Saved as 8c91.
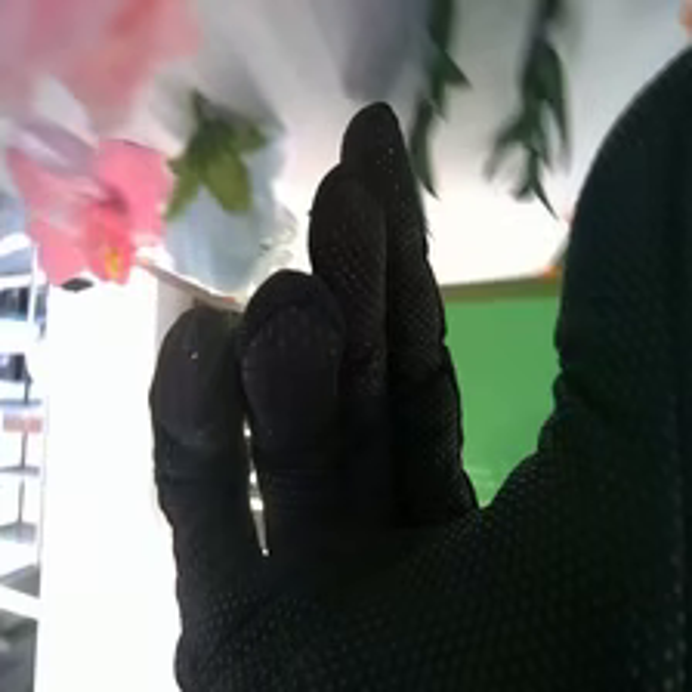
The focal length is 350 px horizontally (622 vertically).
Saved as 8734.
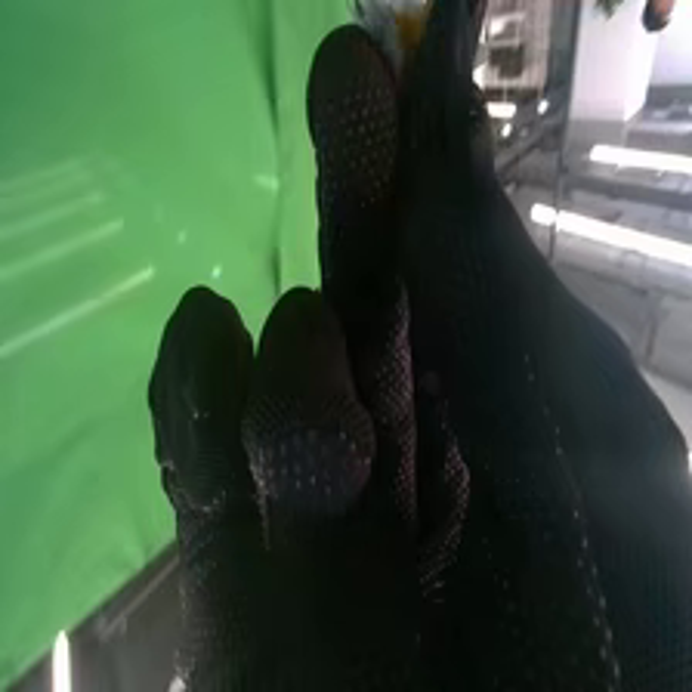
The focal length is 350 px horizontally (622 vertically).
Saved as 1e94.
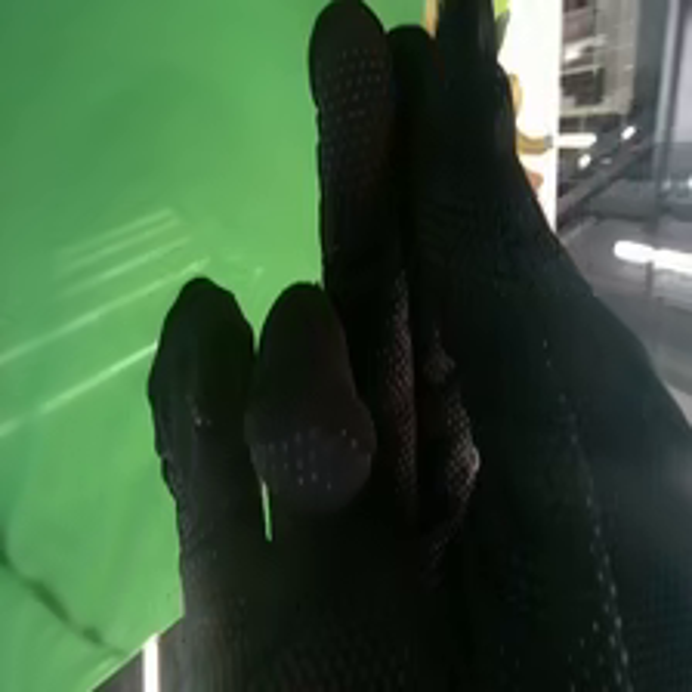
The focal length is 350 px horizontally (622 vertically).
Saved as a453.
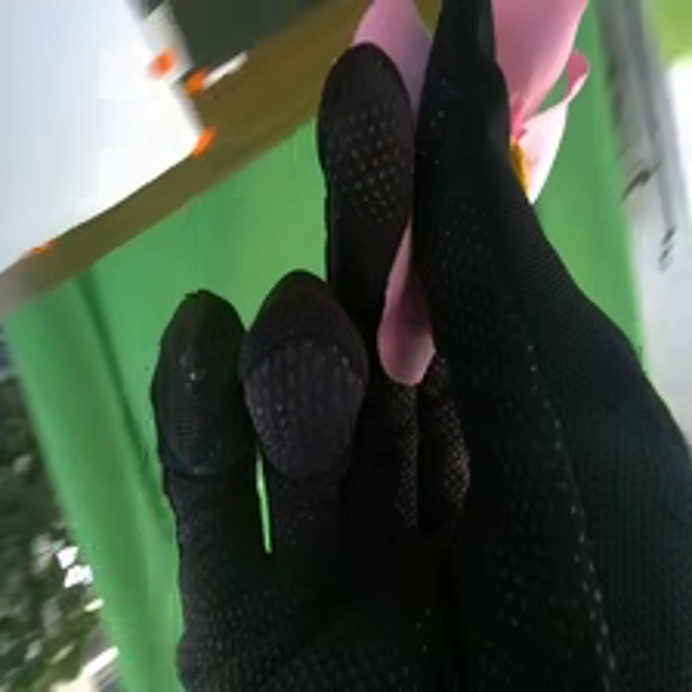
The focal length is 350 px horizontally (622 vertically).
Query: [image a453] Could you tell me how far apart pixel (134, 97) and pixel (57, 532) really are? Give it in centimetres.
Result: 296.1
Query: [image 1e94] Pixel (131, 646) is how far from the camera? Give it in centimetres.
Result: 119.9
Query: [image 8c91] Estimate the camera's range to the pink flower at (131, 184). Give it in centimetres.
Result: 15.9
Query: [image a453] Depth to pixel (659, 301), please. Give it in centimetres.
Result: 207.1
